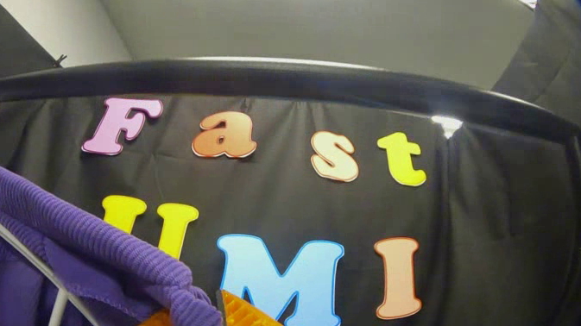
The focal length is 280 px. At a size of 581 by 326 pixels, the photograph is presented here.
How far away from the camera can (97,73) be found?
0.101m

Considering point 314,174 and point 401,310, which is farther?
point 314,174

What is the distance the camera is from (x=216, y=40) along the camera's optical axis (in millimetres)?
2467

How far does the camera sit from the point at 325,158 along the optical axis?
960mm

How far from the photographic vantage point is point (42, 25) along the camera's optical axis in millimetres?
1114

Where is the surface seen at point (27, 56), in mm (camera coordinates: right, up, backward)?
(-1353, 694, -878)

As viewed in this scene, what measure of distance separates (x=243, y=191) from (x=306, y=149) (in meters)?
0.294

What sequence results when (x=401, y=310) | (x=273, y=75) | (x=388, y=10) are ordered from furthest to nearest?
(x=388, y=10) → (x=401, y=310) → (x=273, y=75)

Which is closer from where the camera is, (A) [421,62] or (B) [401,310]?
(B) [401,310]

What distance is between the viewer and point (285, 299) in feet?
2.058

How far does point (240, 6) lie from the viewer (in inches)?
81.02

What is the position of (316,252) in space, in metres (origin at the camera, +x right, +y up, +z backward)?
(0.082, -0.272, -0.727)

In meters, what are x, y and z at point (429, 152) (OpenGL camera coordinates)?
(0.596, 0.049, -1.068)

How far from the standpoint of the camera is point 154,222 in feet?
2.292

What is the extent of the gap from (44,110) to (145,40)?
208.3cm

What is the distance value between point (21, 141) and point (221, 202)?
86.0 centimetres

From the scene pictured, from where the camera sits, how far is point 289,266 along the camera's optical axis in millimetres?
690

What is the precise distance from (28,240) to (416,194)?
1009mm

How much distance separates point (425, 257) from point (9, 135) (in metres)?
1.574

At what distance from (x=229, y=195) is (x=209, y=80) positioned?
0.725 meters

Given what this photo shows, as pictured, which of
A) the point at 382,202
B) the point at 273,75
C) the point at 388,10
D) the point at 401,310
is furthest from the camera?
the point at 388,10

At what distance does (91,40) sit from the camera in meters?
1.821

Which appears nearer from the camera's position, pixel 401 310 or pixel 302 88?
pixel 302 88
